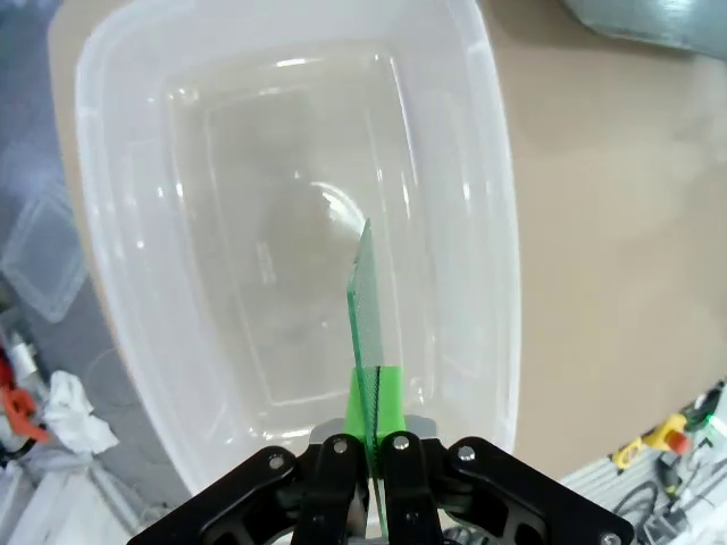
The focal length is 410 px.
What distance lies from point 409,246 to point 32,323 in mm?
1466

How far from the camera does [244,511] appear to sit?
0.09 meters

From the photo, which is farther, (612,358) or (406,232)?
(612,358)

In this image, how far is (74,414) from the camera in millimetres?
1229

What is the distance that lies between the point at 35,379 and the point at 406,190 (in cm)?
159.9

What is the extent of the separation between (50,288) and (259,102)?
1.30 metres

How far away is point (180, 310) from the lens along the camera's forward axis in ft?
0.94

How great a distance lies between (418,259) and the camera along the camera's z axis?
313 millimetres

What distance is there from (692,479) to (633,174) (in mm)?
932

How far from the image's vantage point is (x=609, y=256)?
35.0 cm

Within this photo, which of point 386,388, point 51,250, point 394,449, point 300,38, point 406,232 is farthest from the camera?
point 51,250

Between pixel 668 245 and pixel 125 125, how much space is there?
19.85 inches

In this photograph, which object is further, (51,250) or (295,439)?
(51,250)

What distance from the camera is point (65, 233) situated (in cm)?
105.7

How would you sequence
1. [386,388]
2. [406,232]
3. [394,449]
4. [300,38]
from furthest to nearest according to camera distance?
[406,232], [300,38], [386,388], [394,449]

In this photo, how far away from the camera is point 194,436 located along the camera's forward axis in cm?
30.4

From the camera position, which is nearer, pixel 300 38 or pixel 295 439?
pixel 300 38

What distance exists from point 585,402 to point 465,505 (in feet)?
1.23

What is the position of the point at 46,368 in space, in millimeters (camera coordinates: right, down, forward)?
(-1164, 330, 1168)

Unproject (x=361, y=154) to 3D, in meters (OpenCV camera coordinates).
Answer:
(-0.001, -0.088, 0.285)

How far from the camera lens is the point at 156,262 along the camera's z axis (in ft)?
0.88

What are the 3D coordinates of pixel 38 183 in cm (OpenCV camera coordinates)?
(-102.3, -30.0, 98.4)

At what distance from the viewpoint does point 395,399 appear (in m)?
0.13
